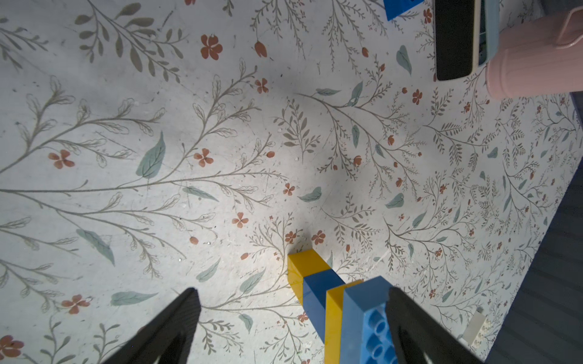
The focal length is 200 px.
### What's the approach-axis offset to the joined plastic-brick spoon at (318,293) from the fingertips? Tell me briefly.
5.2 centimetres in the pointing direction.

### What's the lateral misalignment of the joined plastic-brick spoon at (318,293) relative to the jaws? Answer in a sentence.
My estimate is 2.4 centimetres to the right.

